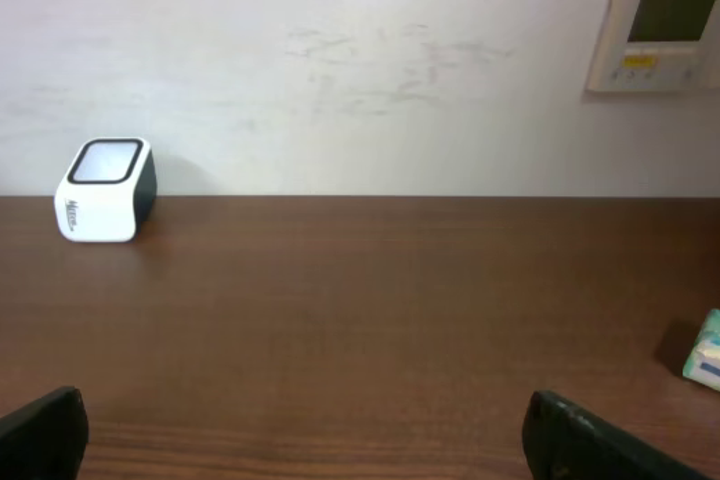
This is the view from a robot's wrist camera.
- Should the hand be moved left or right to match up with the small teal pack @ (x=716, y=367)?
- Right.
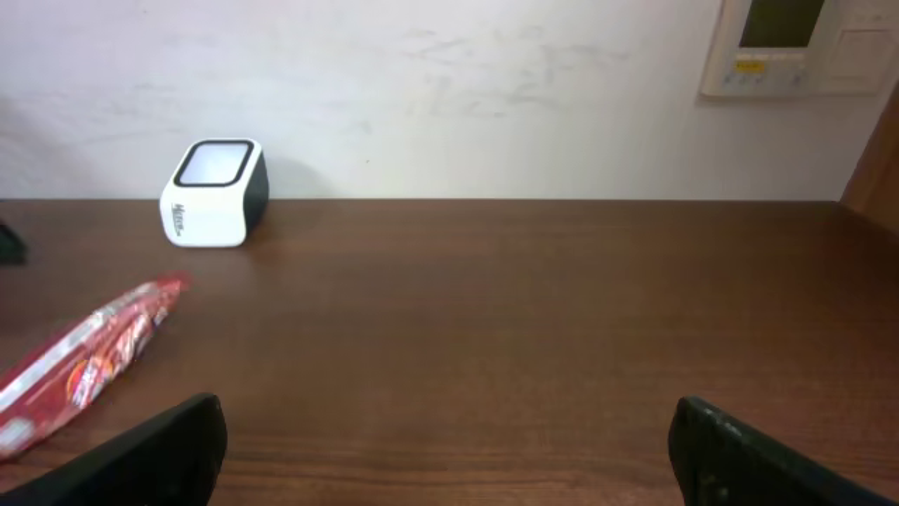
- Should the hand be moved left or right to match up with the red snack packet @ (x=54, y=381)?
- Left.
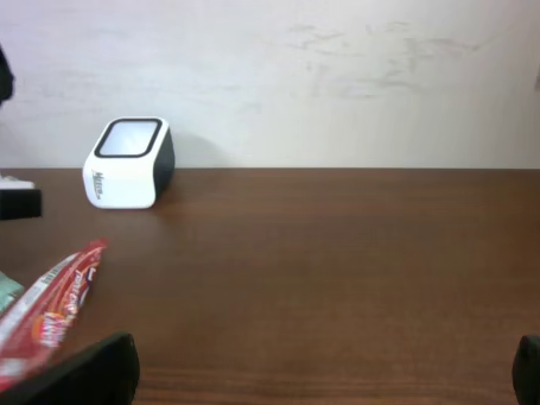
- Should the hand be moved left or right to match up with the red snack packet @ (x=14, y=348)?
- Left.
